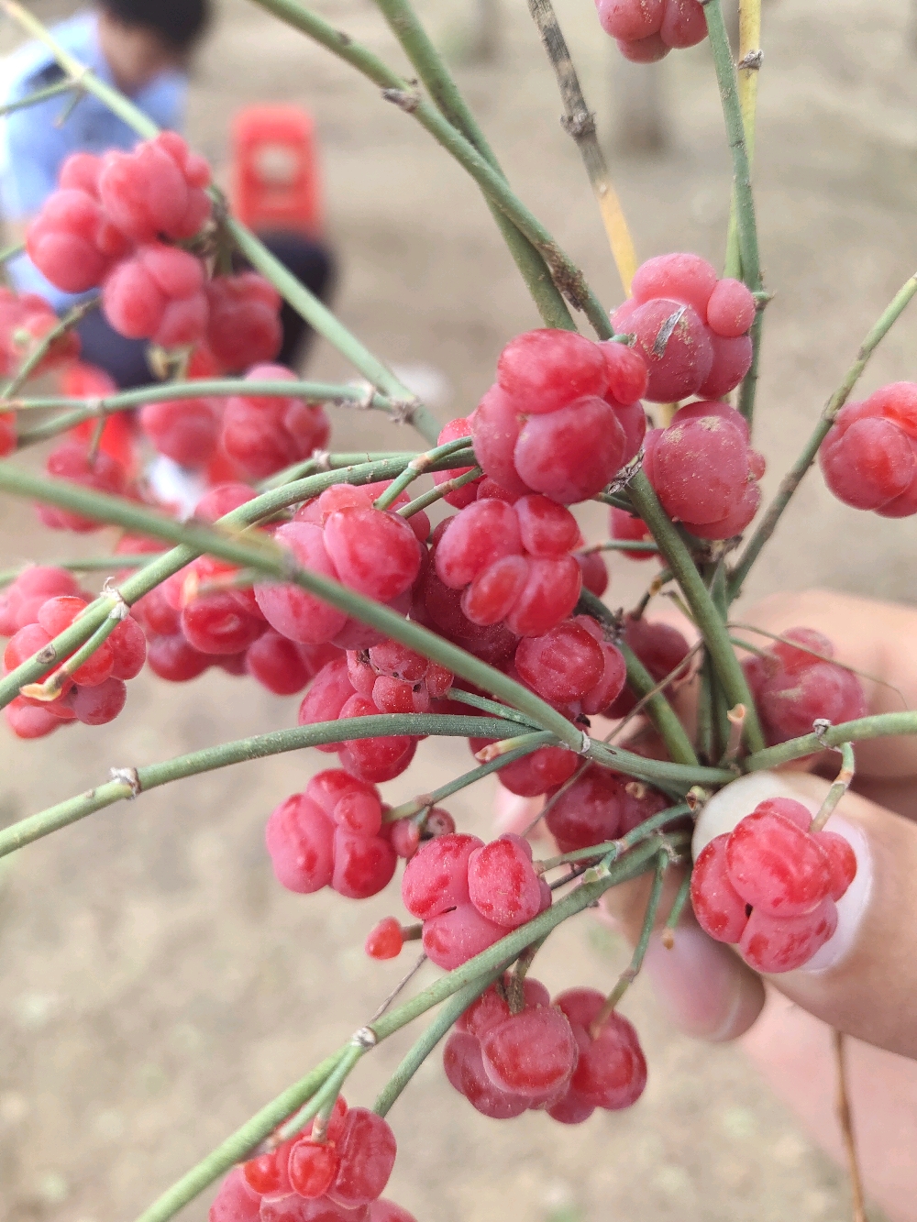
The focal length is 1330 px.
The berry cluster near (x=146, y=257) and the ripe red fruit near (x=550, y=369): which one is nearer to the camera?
ripe red fruit
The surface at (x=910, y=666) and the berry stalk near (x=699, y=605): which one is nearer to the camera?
berry stalk near (x=699, y=605)
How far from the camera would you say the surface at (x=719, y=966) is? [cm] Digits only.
15.8
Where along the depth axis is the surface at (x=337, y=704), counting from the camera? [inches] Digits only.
4.6
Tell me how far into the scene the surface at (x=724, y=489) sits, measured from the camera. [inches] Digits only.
4.3
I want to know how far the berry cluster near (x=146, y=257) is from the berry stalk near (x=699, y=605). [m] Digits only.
0.067
